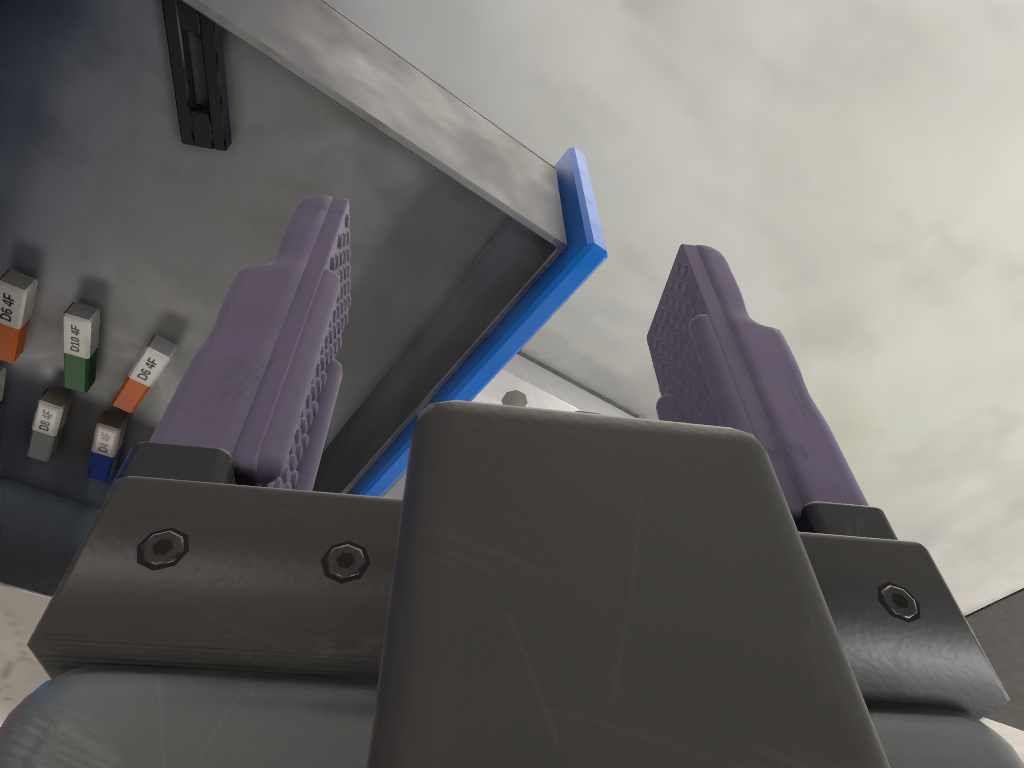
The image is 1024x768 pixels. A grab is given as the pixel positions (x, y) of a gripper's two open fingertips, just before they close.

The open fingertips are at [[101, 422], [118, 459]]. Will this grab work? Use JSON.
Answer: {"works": false, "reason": "too_narrow"}

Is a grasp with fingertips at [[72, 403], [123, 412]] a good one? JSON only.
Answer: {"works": false, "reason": "slips"}

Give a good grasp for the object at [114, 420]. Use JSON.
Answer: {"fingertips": [[86, 436], [133, 449]]}

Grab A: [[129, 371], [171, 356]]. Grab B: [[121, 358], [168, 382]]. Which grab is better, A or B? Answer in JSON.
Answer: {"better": "B", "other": "too_narrow"}

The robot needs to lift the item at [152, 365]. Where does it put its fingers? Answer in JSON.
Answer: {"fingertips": [[121, 358], [168, 381]]}

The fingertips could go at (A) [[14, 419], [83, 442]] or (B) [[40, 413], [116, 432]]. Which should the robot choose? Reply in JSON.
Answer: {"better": "A", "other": "blocked"}

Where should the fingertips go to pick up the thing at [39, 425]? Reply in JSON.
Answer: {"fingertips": [[27, 413], [76, 429]]}

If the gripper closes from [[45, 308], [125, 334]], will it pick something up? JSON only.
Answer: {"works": true}

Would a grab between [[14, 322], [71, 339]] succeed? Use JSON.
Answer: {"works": false, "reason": "finger_hits_object"}

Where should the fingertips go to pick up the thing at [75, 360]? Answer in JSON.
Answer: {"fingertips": [[56, 337], [111, 353]]}

